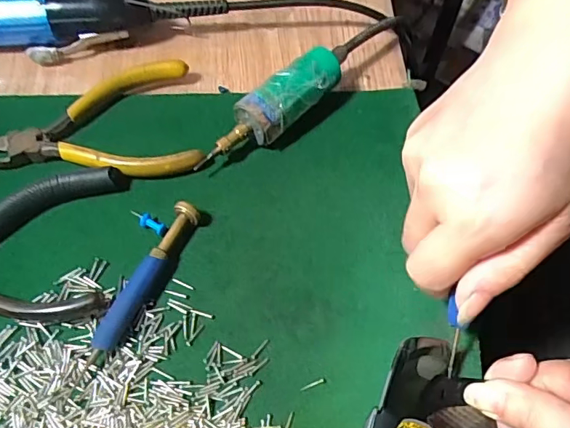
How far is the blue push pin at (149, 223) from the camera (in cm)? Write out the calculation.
Edges: (132, 213), (166, 231)
Actual size parallel to the image plane: about 2.1 cm
Size in the image = sqrt((166 - 132)^2 + (231 - 213)^2) = 38 px
Focal length: about 490 px
Distance = focal length * actual size / size in the image = 490 * 2.1 / 38 = 27.1 cm
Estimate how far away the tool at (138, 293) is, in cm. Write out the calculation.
Edges: (194, 207), (90, 365)
Actual size parallel to the image plane: about 9.6 cm
Size in the image = sqrt((194 - 90)^2 + (365 - 207)^2) = 189 px
Distance = focal length * actual size / size in the image = 490 * 9.6 / 189 = 24.9 cm
